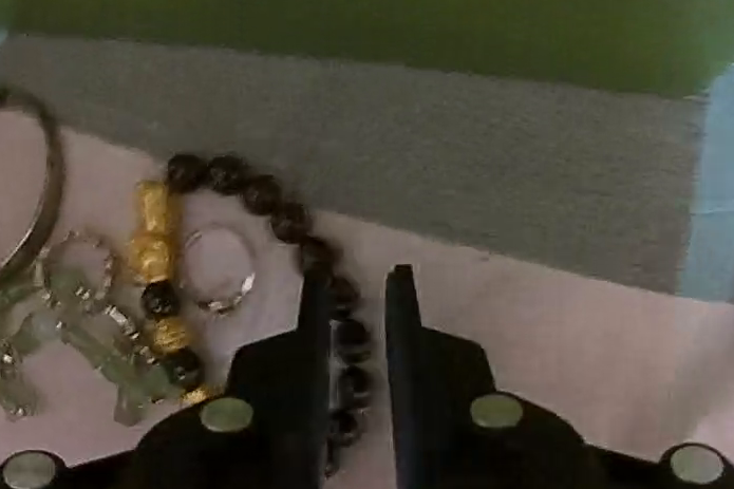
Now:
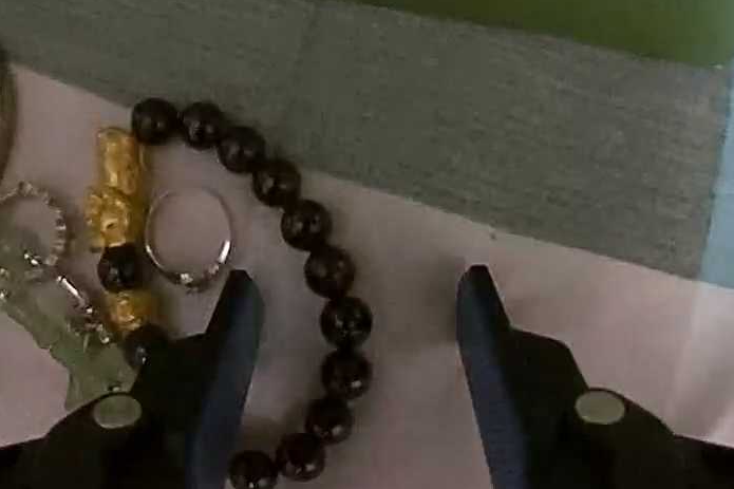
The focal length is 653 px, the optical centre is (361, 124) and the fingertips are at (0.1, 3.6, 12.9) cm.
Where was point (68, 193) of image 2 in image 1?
[113, 237]
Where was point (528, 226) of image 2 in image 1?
[516, 250]
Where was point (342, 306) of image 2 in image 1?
[347, 328]
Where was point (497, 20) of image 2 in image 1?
[485, 69]
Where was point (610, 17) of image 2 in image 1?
[587, 60]
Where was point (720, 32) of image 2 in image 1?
[689, 67]
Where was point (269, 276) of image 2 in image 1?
[288, 303]
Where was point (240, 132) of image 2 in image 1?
[260, 179]
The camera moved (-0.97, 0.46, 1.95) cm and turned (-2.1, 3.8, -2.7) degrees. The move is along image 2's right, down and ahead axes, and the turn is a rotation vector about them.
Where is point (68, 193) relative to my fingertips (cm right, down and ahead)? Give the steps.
Same point in image 1: (113, 237)
Lens distortion: too large to triangulate
Depth by eye ≈ 13.1 cm
Right of the camera ≈ -6.4 cm
Down from the camera ≈ 1.5 cm
From the fingertips = (right, down, depth) − fingertips = (-6.4, 1.5, 13.1) − (0.1, 3.6, 12.9) = (-6.5, -2.1, 0.2) cm
Between the fingers? no
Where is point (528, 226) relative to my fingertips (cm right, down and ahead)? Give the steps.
Same point in image 1: (516, 250)
Lens distortion: small
Corrected for the turn = (516, 250) rotated by (2.1, -3.8, 2.7) degrees = (465, 230)
Shift in x = 465 − 528 = -63 px
Pixels from centre = 465 − 361 = 104 px
Depth = (focal length × move right − pixels from centre × move ahead) ÷ shift = (653 × (-0.97) − 104 × 1.95) ÷ (-63) = (-633.41 − 202.8) ÷ (-63) = -836.21 ÷ (-63) = 13.3 cm
Right of the camera ≈ 3.5 cm
Down from the camera ≈ 2.2 cm
From the fingertips = (right, down, depth) − fingertips = (3.5, 2.2, 13.3) − (0.1, 3.6, 12.9) = (3.4, -1.4, 0.4) cm
Between the fingers? maybe
